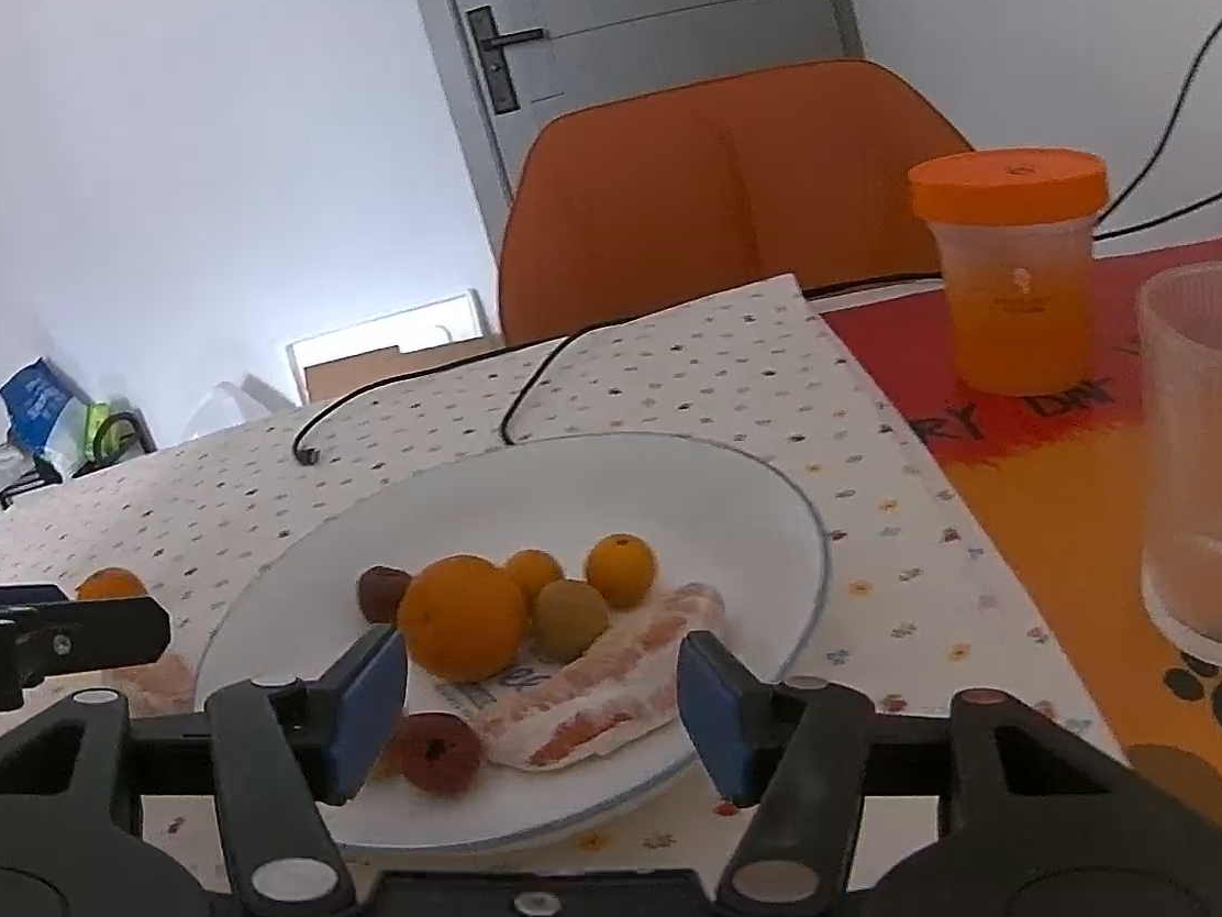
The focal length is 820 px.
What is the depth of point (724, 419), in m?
0.406
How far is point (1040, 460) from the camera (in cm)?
29.8
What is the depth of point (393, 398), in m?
0.577
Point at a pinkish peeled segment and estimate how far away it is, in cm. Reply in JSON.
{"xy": [602, 691], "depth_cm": 21.9}
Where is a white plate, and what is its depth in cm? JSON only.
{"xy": [768, 493], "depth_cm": 26.6}
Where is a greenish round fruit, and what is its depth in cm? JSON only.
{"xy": [574, 619], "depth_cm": 25.4}
